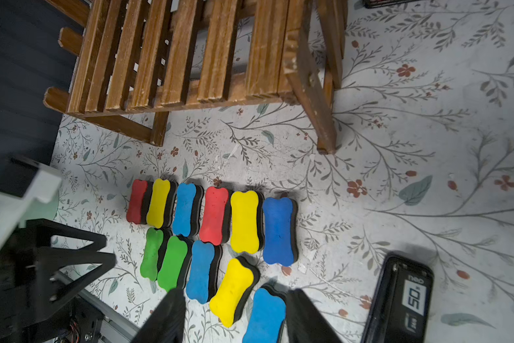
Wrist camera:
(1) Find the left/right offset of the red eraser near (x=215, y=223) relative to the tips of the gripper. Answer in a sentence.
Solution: My estimate is 3.1 cm to the left.
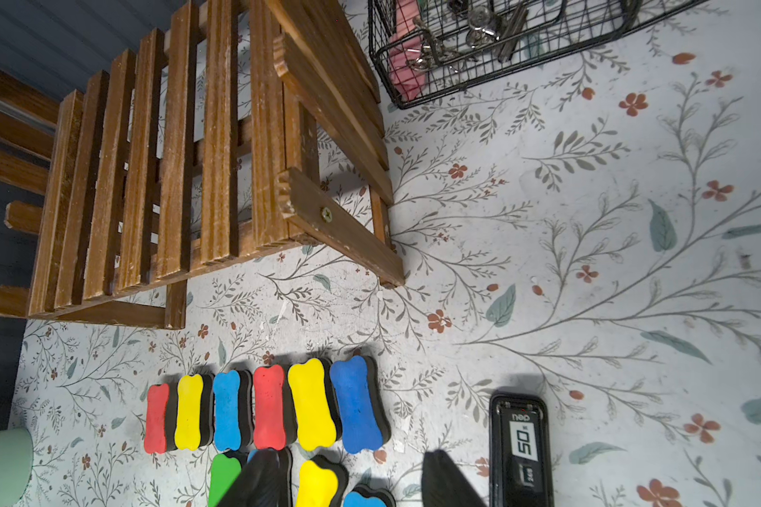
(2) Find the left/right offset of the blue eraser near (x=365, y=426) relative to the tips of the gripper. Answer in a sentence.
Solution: My estimate is 0.9 cm to the right.
